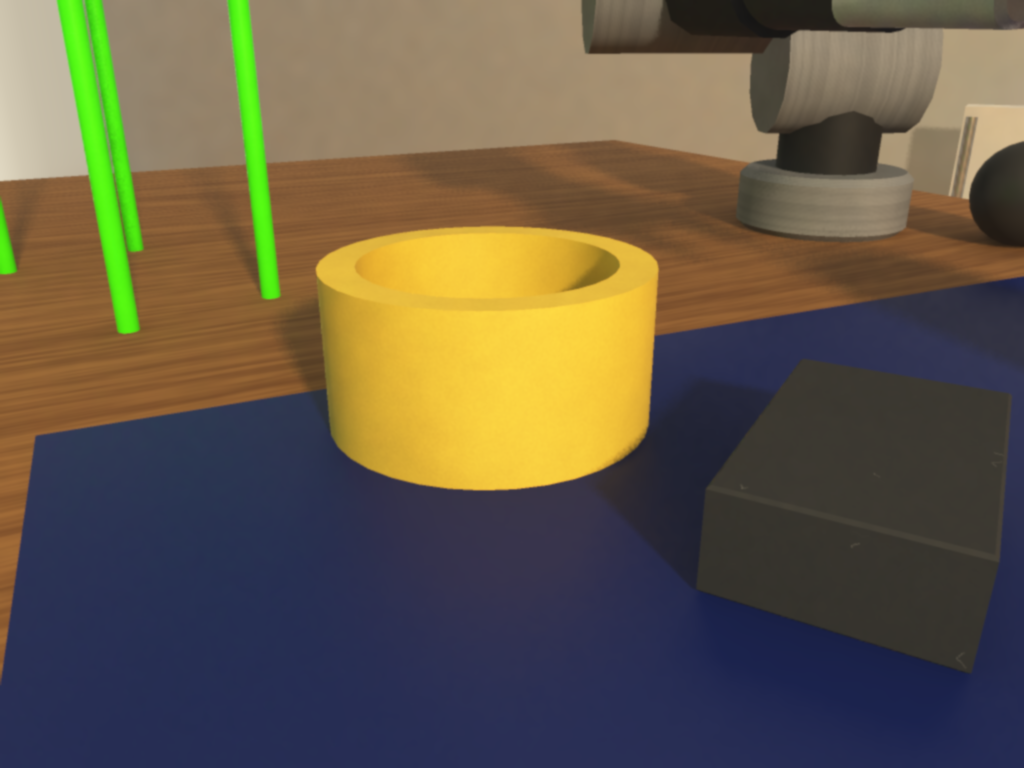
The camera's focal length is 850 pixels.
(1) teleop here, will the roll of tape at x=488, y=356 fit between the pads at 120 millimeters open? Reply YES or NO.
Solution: YES.
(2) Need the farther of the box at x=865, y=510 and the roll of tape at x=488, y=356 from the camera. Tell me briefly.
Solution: The roll of tape, by depth.
